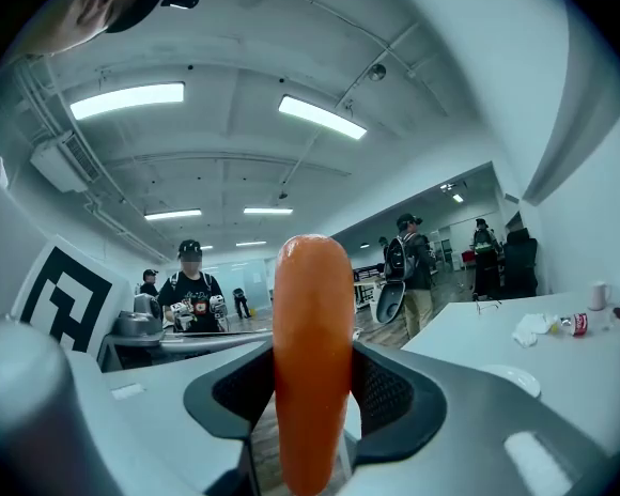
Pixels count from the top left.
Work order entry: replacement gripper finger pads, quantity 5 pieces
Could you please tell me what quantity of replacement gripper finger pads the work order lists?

5 pieces

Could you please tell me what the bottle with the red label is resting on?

The white table on the right

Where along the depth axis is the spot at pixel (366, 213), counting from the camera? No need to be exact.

333 centimetres

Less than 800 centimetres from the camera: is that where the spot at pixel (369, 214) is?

yes

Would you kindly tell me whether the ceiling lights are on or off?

The ceiling lights are on.

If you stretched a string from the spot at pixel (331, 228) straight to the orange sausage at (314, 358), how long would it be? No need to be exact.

427 centimetres

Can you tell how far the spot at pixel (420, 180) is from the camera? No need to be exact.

232 centimetres

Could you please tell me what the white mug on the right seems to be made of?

It seems to be made of ceramic.

